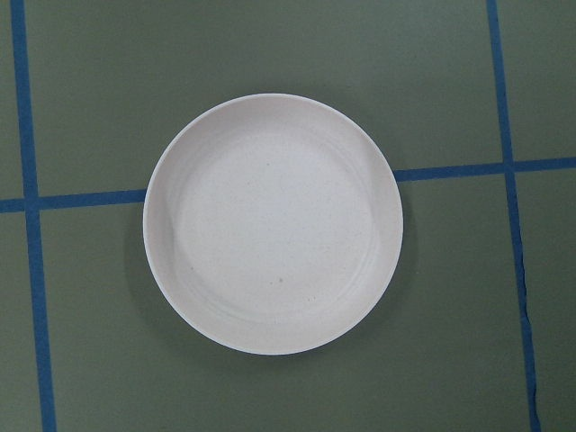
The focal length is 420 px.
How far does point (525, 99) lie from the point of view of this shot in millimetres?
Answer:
Roughly 387 millimetres.
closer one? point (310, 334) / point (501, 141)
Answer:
Point (310, 334).
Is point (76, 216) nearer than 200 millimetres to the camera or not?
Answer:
No.
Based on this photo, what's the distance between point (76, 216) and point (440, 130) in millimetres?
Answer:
Roughly 315 millimetres.
